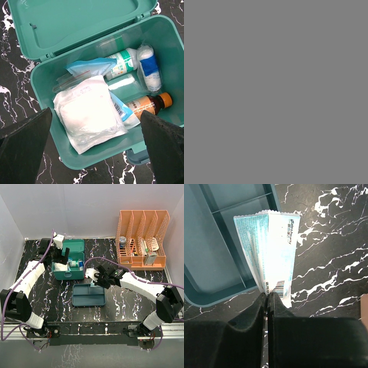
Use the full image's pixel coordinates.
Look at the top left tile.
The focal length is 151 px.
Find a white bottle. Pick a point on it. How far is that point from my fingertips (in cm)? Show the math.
Where the fingertips would meet: pixel (94, 112), depth ≈ 14.9 cm
White bottle: pixel (123, 63), depth ≈ 28.6 cm
Ahead = object depth − fingertip depth = 28.6 − 14.9 = 13.7 cm
Right of the fingertips ≈ 5.2 cm
Down from the fingertips ≈ -7.5 cm
Distance = √(ahead² + right² + down²) = √(13.7² + 5.2² + (-7.5)²) = 16.5 cm
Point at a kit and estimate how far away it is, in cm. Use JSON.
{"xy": [40, 84], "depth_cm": 22.3}
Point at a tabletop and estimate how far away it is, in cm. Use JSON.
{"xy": [0, 76], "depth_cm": 33.9}
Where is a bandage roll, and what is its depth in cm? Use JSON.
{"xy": [149, 69], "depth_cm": 27.6}
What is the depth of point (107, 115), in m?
0.237
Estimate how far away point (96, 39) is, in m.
0.224
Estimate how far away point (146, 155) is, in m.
0.221
